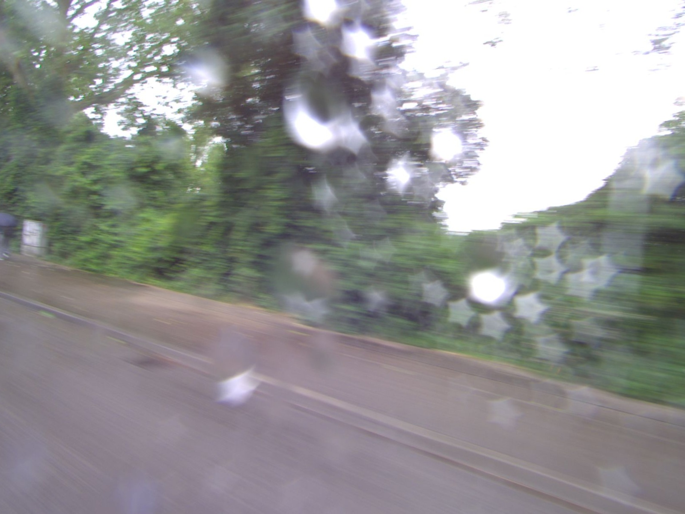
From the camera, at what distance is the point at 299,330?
8.50 metres

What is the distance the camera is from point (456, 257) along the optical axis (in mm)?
8649

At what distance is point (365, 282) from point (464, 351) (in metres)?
2.35

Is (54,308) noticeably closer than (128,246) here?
Yes

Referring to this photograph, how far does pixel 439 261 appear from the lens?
8.57 m

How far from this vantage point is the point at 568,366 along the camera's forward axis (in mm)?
6850

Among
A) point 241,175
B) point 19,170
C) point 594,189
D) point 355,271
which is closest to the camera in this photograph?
point 594,189

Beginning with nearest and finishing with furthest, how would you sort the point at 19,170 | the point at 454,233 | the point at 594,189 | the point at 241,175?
1. the point at 594,189
2. the point at 454,233
3. the point at 241,175
4. the point at 19,170

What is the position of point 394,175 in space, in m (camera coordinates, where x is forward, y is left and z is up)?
(10.58, -1.30, 1.95)

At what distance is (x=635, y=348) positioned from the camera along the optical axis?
670 cm

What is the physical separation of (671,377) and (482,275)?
327cm

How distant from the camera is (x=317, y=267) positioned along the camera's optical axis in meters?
9.09

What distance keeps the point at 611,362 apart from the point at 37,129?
73.1 feet

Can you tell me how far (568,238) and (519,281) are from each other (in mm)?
1080

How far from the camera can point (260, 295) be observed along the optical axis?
440 inches

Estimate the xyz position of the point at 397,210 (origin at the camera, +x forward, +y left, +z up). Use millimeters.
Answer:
(10202, -1341, 1092)

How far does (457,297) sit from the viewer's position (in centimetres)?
889

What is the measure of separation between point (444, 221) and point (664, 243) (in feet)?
15.5

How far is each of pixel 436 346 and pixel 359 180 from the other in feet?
13.8

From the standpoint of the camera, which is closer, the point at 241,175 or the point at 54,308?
the point at 54,308

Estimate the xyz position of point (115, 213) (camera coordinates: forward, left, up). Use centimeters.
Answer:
(1516, 801, 147)

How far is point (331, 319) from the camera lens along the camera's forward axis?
9004 mm

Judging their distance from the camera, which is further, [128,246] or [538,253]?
[128,246]
